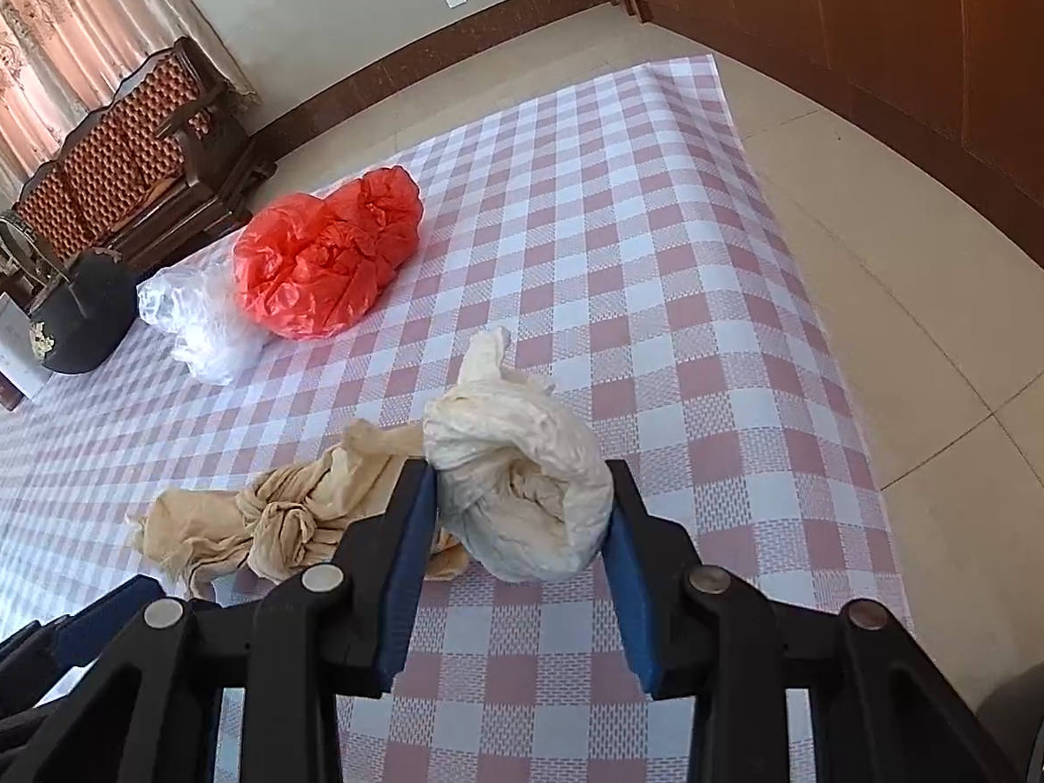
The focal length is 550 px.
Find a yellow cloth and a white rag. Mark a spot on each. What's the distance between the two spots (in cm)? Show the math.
Yellow cloth: pixel (286, 525), depth: about 14.8 cm
White rag: pixel (537, 513), depth: about 10.5 cm
Offset across the image: about 7.7 cm
Depth offset = 14.8 - 10.5 = 4.3 cm
Distance = sqrt(offset across the image^2 + depth offset^2) = sqrt(7.7^2 + 4.3^2) = 8.8 cm
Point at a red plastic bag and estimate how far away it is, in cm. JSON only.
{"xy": [316, 262], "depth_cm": 24.0}
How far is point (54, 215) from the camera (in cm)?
213.9
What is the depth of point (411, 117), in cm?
201.6
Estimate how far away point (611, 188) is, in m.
0.255
